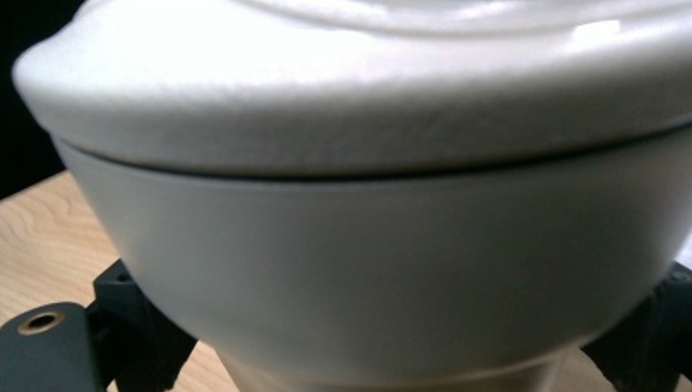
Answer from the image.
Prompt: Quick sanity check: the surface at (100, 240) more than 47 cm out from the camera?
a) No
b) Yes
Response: a

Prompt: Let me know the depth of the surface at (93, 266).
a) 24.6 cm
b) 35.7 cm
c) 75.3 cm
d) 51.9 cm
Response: a

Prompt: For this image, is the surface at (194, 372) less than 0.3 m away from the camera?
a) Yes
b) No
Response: a

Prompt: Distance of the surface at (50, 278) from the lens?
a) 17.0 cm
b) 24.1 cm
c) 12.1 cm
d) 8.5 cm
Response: b

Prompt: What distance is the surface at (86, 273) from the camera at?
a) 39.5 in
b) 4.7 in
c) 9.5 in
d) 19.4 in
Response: c

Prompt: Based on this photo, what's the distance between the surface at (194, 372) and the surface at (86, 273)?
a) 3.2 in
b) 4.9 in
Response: b

